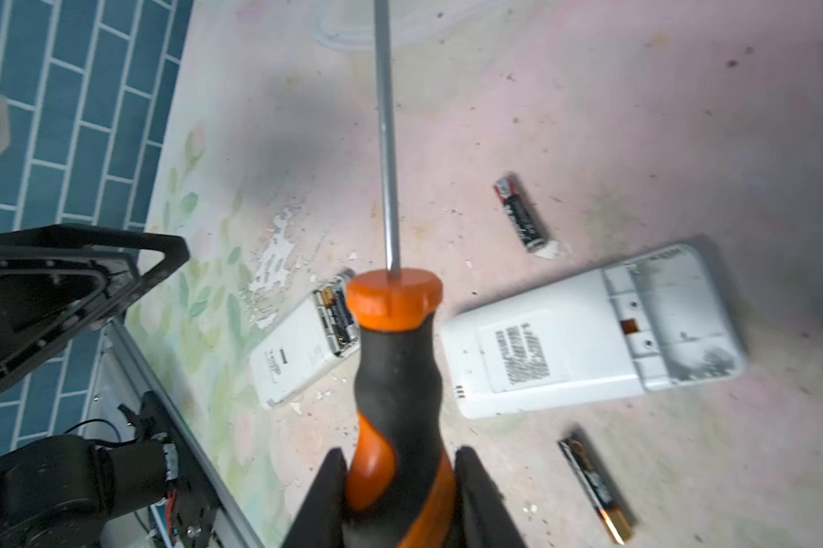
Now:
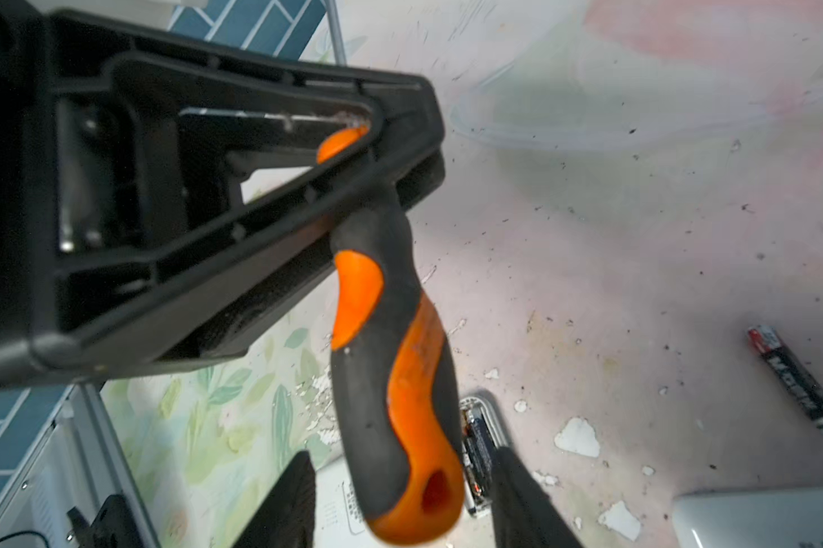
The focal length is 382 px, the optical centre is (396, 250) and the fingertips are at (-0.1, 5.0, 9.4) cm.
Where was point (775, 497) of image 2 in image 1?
[499, 304]
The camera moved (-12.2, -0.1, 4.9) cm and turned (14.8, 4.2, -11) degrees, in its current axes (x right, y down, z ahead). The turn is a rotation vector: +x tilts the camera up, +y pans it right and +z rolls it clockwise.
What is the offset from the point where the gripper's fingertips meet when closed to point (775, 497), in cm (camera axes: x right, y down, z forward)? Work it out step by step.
In image 1: (499, 304)
Lens distortion: small
Without the rotation = (499, 304) rotated by (-14.8, -4.2, 11) degrees = (454, 426)
Disparity in x = 454 - 775 = -321 px
Pixels from centre = 454 - 396 = 58 px
Depth = (focal length * move right - pixels from centre * move ahead) / disparity = (382 * (-12.2) - 58 * 4.9) / (-321) = (-4660.4 - 284.2) / (-321) = -4944.6 / (-321) = 15.4 cm
Right of the camera ~ 15.4 cm
Down from the camera ~ 9.3 cm
From the fingertips = (right, down, depth) - fingertips = (15.4, 9.3, 15.4) - (-0.1, 5.0, 9.4) = (15.5, 4.3, 6.0) cm
Between the fingers? no
